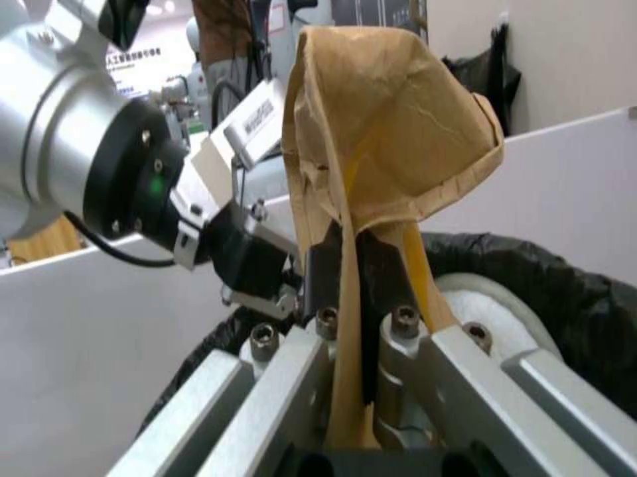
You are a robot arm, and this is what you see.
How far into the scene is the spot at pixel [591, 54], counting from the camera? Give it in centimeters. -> Looks like 90.2 cm.
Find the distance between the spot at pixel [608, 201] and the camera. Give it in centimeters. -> Estimated at 68.0 cm.
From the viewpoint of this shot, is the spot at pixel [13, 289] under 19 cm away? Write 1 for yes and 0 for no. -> 0
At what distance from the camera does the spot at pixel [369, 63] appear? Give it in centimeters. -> 11.7 cm from the camera.
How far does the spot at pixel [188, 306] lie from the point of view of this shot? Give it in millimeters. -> About 534 mm.
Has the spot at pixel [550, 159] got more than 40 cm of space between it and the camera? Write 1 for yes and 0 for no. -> 1
